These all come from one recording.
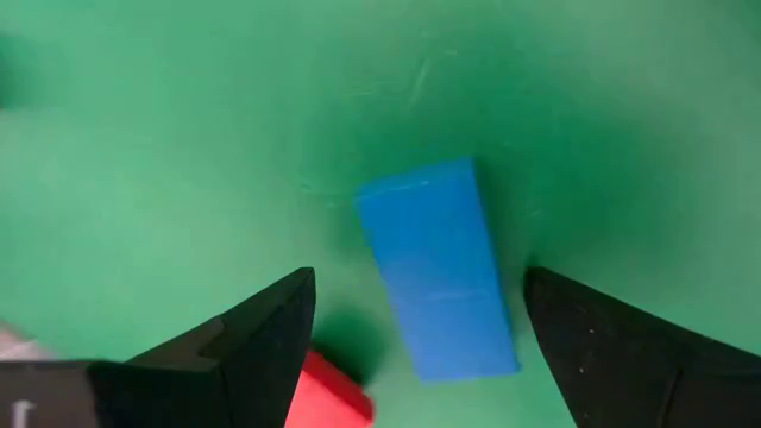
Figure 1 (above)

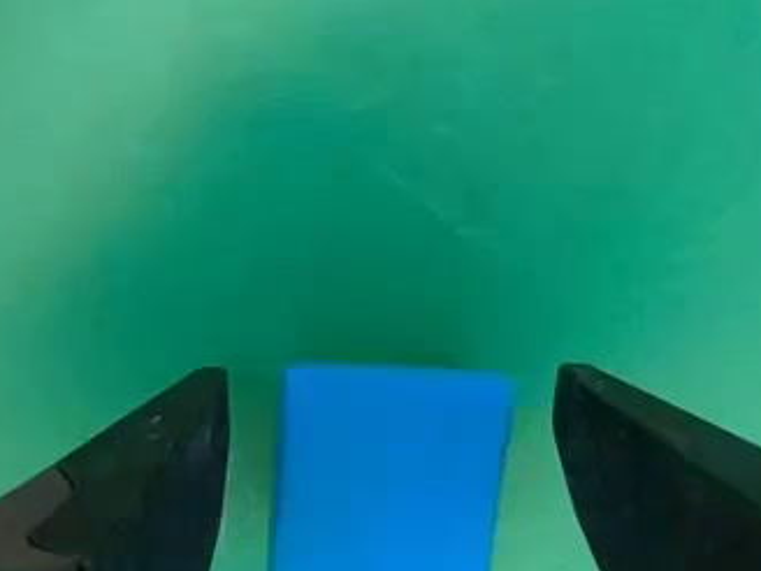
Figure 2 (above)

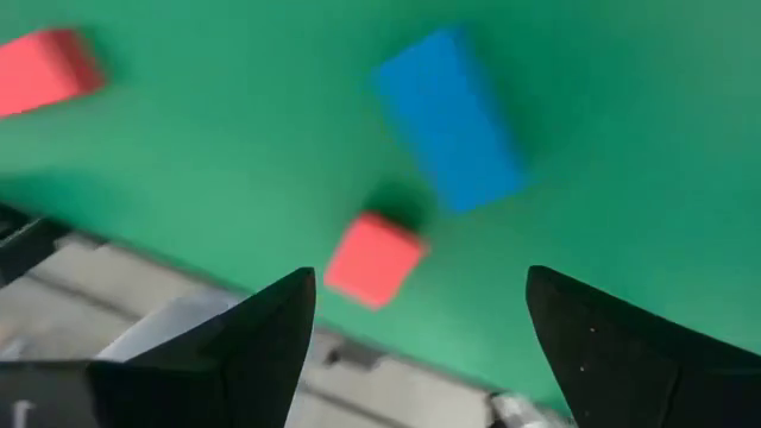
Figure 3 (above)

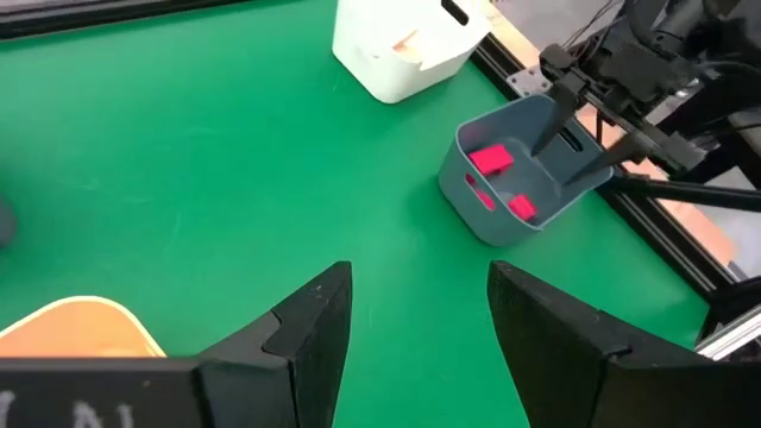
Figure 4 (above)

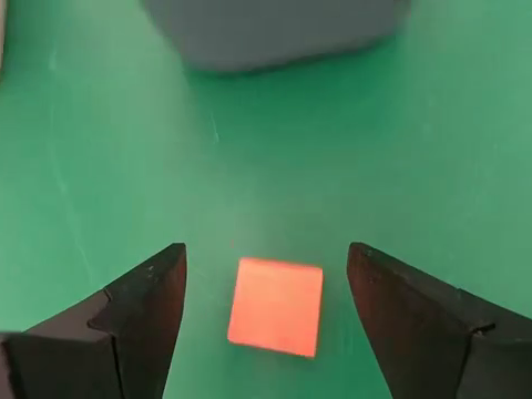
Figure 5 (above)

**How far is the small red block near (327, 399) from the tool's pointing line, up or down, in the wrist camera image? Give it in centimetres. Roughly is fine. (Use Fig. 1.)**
Down 5 centimeters

